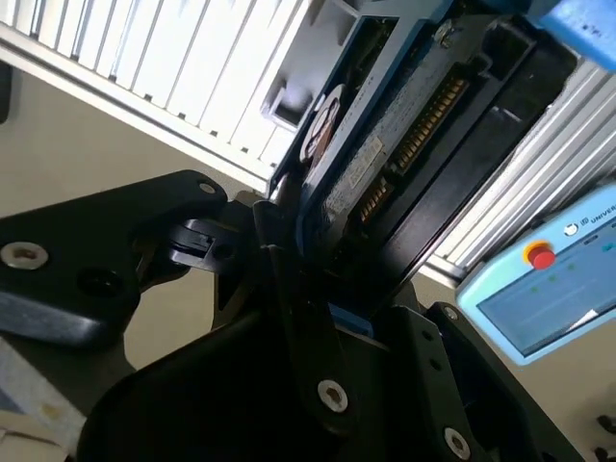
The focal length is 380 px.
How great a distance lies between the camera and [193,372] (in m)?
0.06

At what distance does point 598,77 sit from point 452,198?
0.48 m

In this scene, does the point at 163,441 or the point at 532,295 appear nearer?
the point at 163,441

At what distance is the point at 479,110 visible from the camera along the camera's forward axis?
0.269ft

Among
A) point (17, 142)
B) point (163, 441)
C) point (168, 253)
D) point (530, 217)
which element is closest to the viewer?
point (163, 441)

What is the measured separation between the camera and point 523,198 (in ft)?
1.65

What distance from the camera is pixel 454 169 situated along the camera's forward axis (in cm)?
8.7

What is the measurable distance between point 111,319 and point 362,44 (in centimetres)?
14.6

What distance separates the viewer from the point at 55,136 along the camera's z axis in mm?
1224

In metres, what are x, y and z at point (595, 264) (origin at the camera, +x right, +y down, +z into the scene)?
(0.396, 0.041, 0.520)

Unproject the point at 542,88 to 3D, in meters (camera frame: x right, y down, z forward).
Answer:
(0.048, -0.030, 0.077)

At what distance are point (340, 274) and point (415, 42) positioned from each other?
6.9 centimetres

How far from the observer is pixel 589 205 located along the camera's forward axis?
468mm

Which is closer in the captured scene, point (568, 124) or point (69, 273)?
point (69, 273)

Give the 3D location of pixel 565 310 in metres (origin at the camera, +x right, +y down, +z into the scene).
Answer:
(0.382, 0.113, 0.559)

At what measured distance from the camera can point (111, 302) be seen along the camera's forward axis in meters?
0.06

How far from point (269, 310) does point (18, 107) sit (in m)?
1.48

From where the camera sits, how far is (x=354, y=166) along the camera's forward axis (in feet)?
0.37

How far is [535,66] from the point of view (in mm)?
76

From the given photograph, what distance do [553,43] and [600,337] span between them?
224.5 cm

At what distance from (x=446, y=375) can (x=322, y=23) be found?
389 mm

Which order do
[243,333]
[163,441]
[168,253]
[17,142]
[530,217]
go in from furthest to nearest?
[17,142]
[530,217]
[168,253]
[243,333]
[163,441]

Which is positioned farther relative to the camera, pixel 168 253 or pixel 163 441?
pixel 168 253
